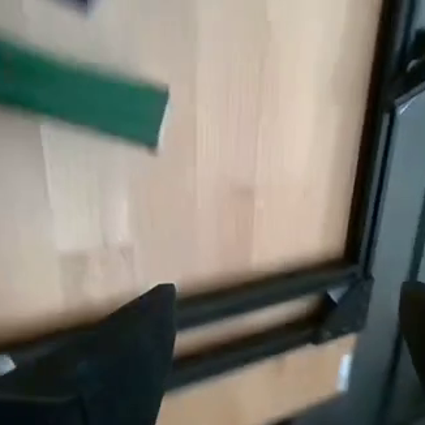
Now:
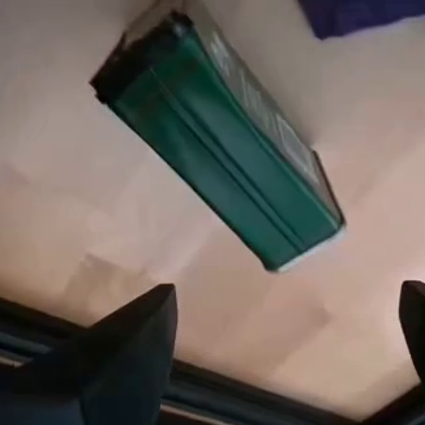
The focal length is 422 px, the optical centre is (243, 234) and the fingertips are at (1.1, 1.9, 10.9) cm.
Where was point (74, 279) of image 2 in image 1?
[63, 281]
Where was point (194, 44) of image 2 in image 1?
[0, 51]
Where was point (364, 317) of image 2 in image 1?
[272, 172]
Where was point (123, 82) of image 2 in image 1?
out of view
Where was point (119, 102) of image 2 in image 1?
out of view
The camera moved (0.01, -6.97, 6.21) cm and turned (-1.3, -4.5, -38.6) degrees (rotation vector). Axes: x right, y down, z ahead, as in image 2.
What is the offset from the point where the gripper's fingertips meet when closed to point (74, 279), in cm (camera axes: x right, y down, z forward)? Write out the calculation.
Match in image 1: (63, 281)
Lens distortion: small
Without the rotation = (63, 281) rotated by (1.3, 4.5, 38.6) degrees = (111, 162)
Disparity in y = 162 - 279 = -117 px
Pixels from centre = 162 - 234 = -72 px
Depth = (focal length × move down - pixels from centre × move ahead) / disparity = (422 × (-6.97) - (-72) × 6.21) / (-117) = (-2941.34 - (-447.12)) / (-117) = -2494.22 / (-117) = 21.3 cm
Right of the camera = (x - centre x) × depth / focal length = (74 - 243) × 21.3 / 422 = -8.5 cm
Down from the camera = (y - centre y) × depth / focal length = (279 - 234) × 21.3 / 422 = 2.3 cm
From the fingertips = (right, down, depth) - fingertips = (-8.5, 2.3, 21.3) - (1.1, 1.9, 10.9) = (-9.6, 0.4, 10.4) cm
Is that point where the fingertips would close? no
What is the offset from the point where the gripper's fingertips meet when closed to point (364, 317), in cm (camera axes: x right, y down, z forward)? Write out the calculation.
Match in image 1: (272, 172)
Lens distortion: small
Without the rotation = (272, 172) rotated by (1.3, 4.5, 38.6) degrees = (339, 205)
Disparity in y = 205 - 317 = -112 px
Pixels from centre = 205 - 234 = -29 px
Depth = (focal length × move down - pixels from centre × move ahead) / disparity = (422 × (-6.97) - (-29) × 6.21) / (-112) = (-2941.34 - (-180.09)) / (-112) = -2761.25 / (-112) = 24.7 cm
Right of the camera = (x - centre x) × depth / focal length = (364 - 243) × 24.7 / 422 = 7.1 cm
Down from the camera = (y - centre y) × depth / focal length = (317 - 234) × 24.7 / 422 = 4.9 cm
From the fingertips = (right, down, depth) - fingertips = (7.1, 4.9, 24.7) - (1.1, 1.9, 10.9) = (6.0, 3.0, 13.8) cm
Is that point where the fingertips would close? no
